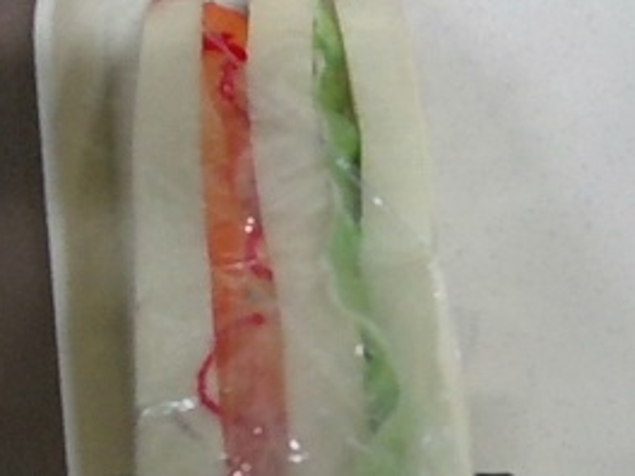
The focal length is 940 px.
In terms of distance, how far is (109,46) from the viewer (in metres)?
0.19

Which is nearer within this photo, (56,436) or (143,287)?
(143,287)

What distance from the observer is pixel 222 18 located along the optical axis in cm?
16.5

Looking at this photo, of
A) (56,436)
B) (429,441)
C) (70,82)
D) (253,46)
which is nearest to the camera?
(429,441)

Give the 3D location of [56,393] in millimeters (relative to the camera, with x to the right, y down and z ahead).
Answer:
(-56, 33, 211)

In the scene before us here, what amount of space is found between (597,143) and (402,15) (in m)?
0.05

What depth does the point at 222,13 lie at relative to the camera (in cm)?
16.6

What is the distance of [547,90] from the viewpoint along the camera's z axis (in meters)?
0.19

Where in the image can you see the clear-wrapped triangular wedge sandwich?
(294, 340)

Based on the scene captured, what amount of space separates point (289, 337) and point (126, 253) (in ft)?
0.23

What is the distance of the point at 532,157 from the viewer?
0.20 meters

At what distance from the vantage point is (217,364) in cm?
13.5

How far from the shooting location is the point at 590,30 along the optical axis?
19.0 centimetres

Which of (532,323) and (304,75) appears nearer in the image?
(304,75)

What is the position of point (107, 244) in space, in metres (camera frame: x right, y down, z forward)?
(-0.043, 0.001, 0.199)

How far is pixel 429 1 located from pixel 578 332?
0.263 feet

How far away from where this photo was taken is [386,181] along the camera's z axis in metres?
0.15
